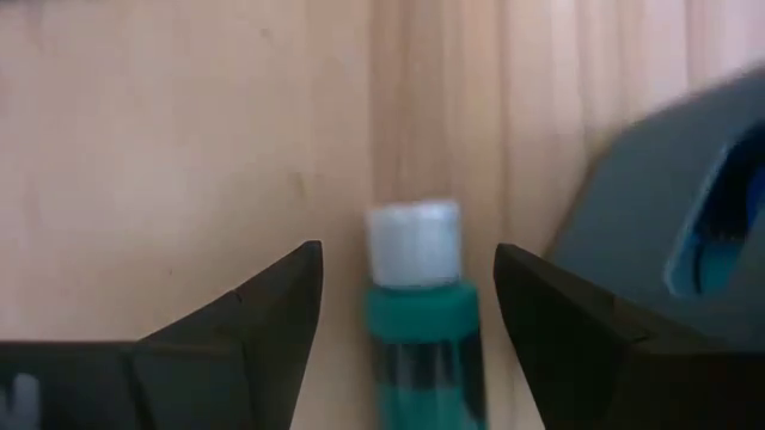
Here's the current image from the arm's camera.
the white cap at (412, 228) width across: 0.026 metres.
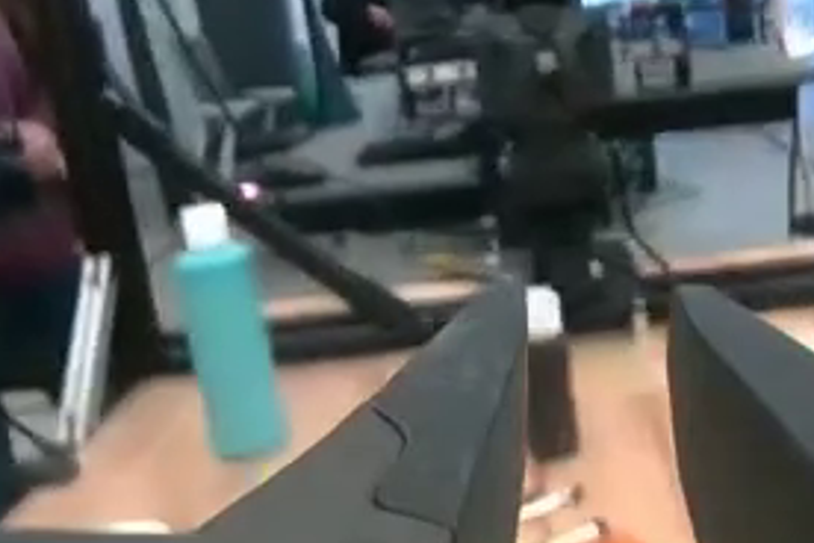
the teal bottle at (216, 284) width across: 0.049 metres.
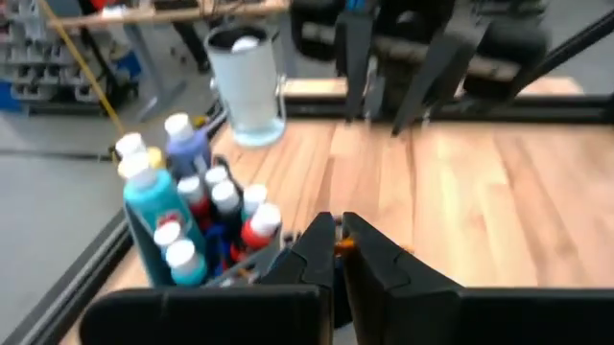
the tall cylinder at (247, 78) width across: 0.107 metres.
